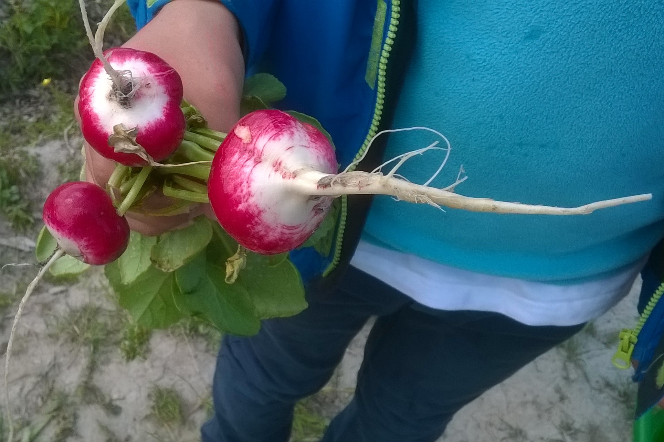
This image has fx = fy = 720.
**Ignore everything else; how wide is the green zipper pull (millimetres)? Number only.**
11

